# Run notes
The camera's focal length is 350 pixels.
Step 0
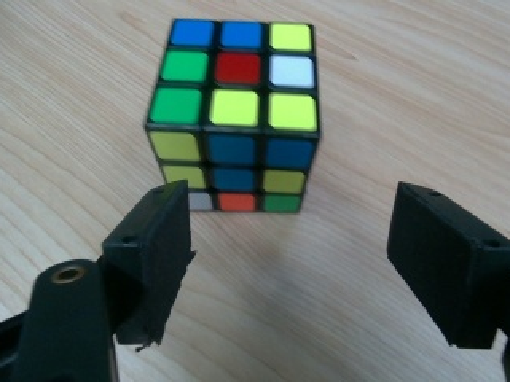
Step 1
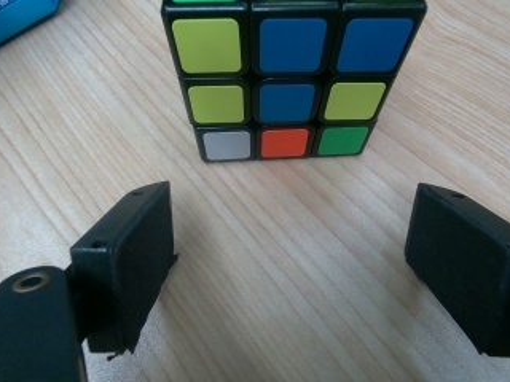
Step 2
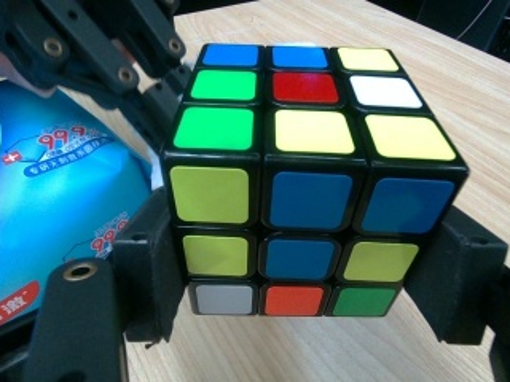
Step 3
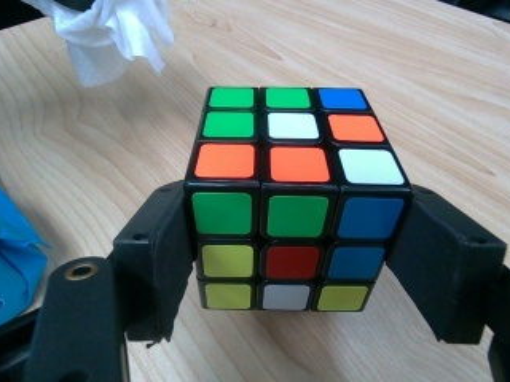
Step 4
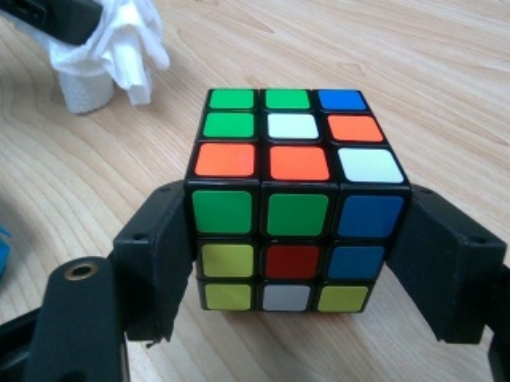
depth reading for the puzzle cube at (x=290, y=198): 3 in
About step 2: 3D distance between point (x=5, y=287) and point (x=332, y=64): 6 in
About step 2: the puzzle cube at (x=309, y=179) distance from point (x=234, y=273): 1 in
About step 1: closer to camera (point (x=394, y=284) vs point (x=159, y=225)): Point (x=159, y=225)
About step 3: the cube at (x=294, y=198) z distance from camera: 3 in
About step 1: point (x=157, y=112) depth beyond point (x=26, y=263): 1 in
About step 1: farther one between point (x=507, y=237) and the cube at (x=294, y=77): The cube at (x=294, y=77)
